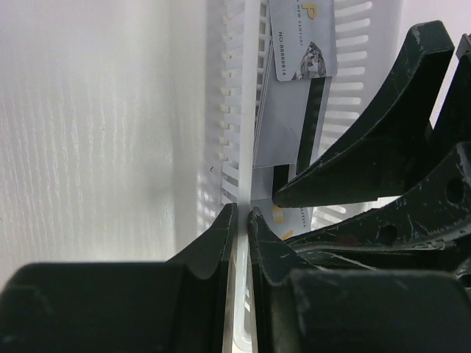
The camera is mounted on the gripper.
Query: How far sideways must you move the gripper to be aligned with the card at pixel (303, 23)? In centimeters, please. Just the number. Count right as positive.
Result: 3.9
Query: How far ahead of the fingertips is the card at pixel (303, 23), measured along the gripper's pointing direction? In centimeters, please. Just the number.
Result: 10.9
